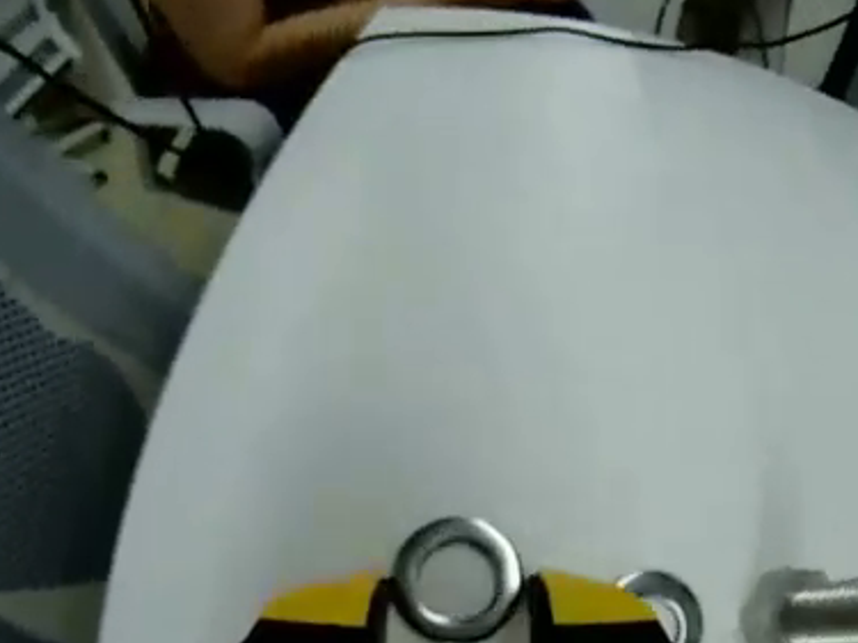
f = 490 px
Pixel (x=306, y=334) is 0 cm above the table.
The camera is 14 cm above the table.
